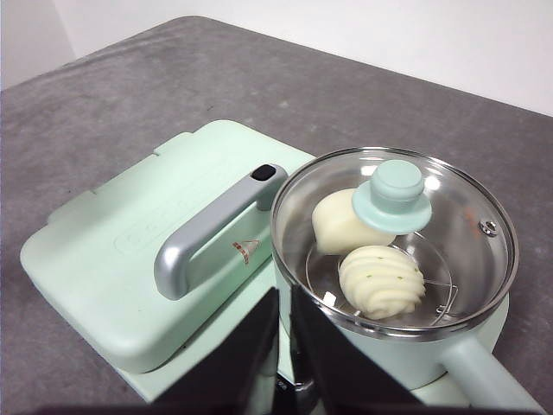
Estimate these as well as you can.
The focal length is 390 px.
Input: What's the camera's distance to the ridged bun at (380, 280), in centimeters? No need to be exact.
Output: about 26cm
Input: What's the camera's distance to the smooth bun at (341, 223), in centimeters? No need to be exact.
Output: about 29cm
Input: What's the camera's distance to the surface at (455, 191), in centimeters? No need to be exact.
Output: about 29cm
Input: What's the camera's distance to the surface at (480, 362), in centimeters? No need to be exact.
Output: about 22cm
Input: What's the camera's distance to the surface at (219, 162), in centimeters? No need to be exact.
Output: about 40cm
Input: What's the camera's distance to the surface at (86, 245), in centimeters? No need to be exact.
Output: about 32cm
